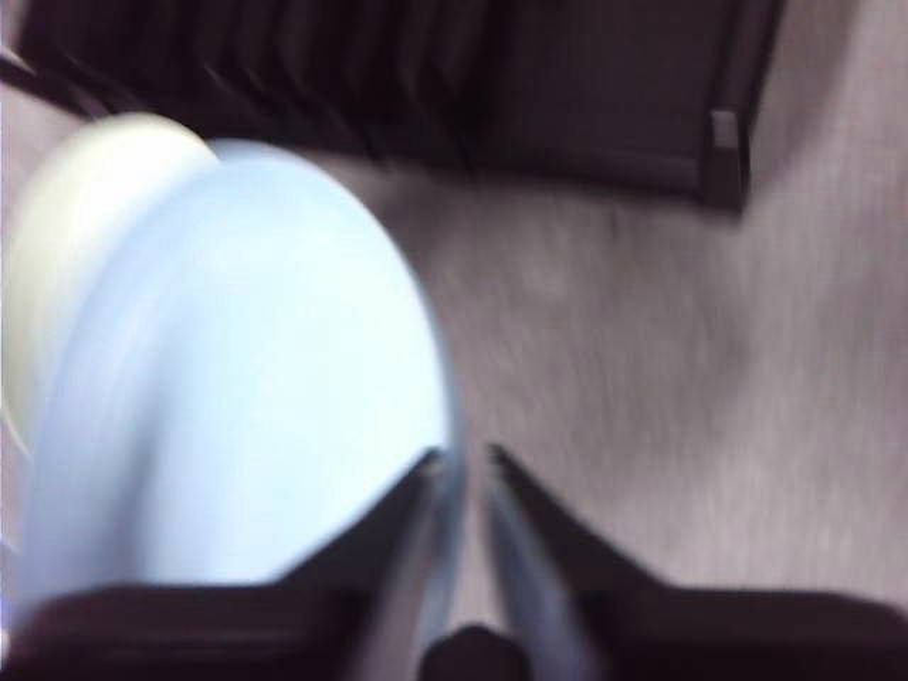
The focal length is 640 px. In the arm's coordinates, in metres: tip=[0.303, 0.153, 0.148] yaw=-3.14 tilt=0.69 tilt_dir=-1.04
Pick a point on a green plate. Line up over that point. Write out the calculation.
Green plate: pixel (71, 213)
Where the gripper would land: (593, 470)
Gap right in the image ≈ -0.227 m
Gap up in the image ≈ 0.115 m
Image right, in the arm's axes = (cos(yaw), sin(yaw)) = (cos(-3.14), sin(-3.14)) = (-1.000, -0.002)
Image up, in the arm's axes = (-sin(yaw), cos(yaw)) = (0.002, -1.000)
Move = gap right × image right + gap up × image up = -0.227 × (-1.000, -0.002) + 0.115 × (0.002, -1.000) = (0.227, -0.115) m
Target = tip + move = (0.303, 0.153) + (0.227, -0.115) = (0.530, 0.038) m
Length of the move = √(0.227² + (-0.115)²) = 0.254 m
Already lined up (within 0.02 m)? 0.254 ≥ 0.02, so no
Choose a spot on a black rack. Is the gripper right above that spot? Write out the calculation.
Black rack: pixel (568, 85)
Where the gripper would land: (593, 470)
Gap right in the image ≈ -0.003 m
Gap up in the image ≈ 0.166 m
Image right, in the arm's axes = (cos(yaw), sin(yaw)) = (cos(-3.14), sin(-3.14)) = (-1.000, -0.002)
Image up, in the arm's axes = (-sin(yaw), cos(yaw)) = (0.002, -1.000)
Move = gap right × image right + gap up × image up = -0.003 × (-1.000, -0.002) + 0.166 × (0.002, -1.000) = (0.003, -0.166) m
Target = tip + move = (0.303, 0.153) + (0.003, -0.166) = (0.306, -0.013) m
Length of the move = √(0.003² + (-0.166)²) = 0.166 m
Lined up (within 0.02 m)? 0.166 ≥ 0.02, so no
